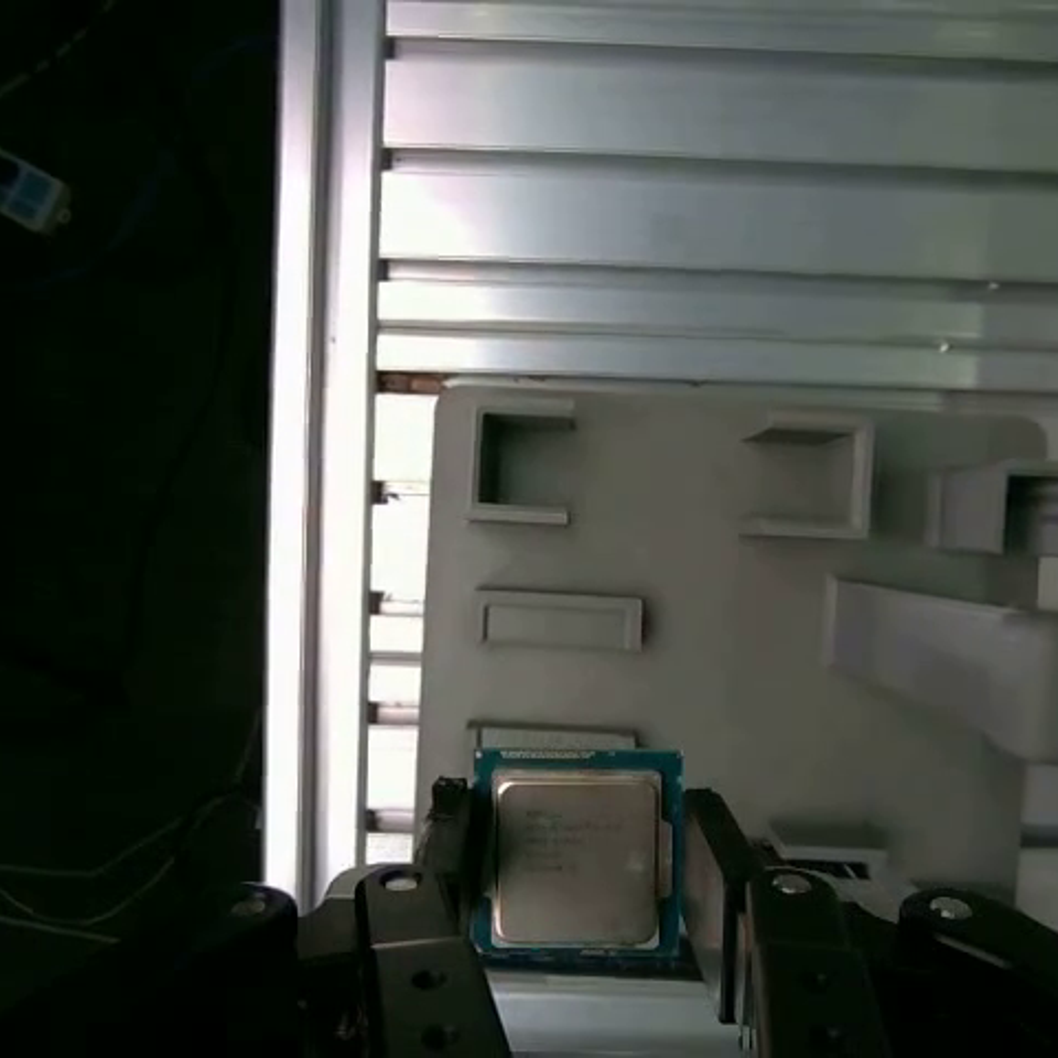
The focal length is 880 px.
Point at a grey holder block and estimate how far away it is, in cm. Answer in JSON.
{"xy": [1056, 688], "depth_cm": 17.0}
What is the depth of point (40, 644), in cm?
114.6
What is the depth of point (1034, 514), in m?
0.288
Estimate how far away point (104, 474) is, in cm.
113.8
